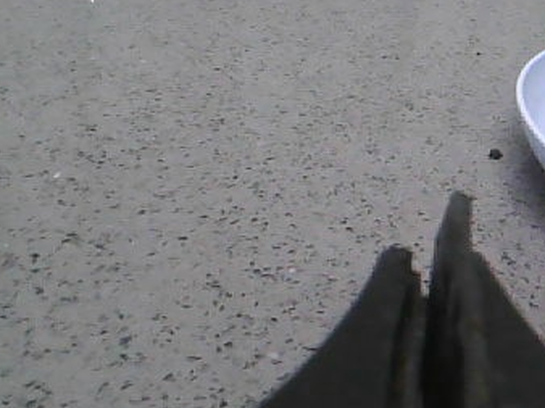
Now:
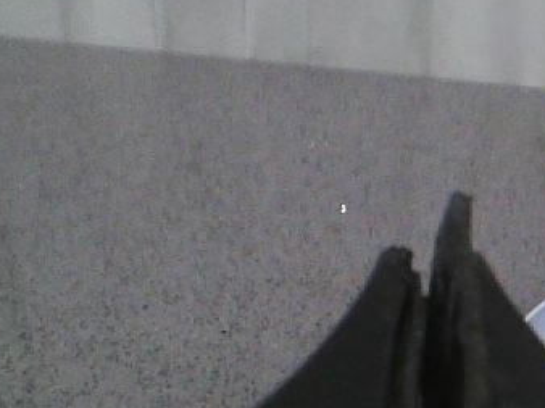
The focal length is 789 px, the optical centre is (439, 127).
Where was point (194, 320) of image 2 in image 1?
[184, 61]
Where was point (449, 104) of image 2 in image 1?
out of view
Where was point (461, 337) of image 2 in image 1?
on the gripper
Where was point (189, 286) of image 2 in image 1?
[179, 39]
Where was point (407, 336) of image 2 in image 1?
on the gripper
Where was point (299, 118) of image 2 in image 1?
out of view
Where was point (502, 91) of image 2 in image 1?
out of view
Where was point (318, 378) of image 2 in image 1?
on the gripper
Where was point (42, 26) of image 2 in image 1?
out of view
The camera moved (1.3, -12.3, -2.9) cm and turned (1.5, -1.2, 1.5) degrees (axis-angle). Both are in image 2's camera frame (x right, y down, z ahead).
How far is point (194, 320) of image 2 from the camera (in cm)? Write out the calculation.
In image 1: (184, 61)
Lens distortion: small
Corrected for the turn = (184, 61) rotated by (-1.5, 1.2, -1.5) degrees = (201, 89)
Parallax in y = 89 - 320 = -231 px
Pixels from centre = 89 - 127 = -38 px
Depth = (focal length * move down - pixels from centre * move ahead) / parallax = (789 * (-12.3) - (-38) * (-2.9)) / (-231) = (-9704.7 - 110.2) / (-231) = -9814.9 / (-231) = 42.5 cm
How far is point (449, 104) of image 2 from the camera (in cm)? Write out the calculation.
In image 1: out of view, so can't triangulate
Depth ≈ 73.0 cm
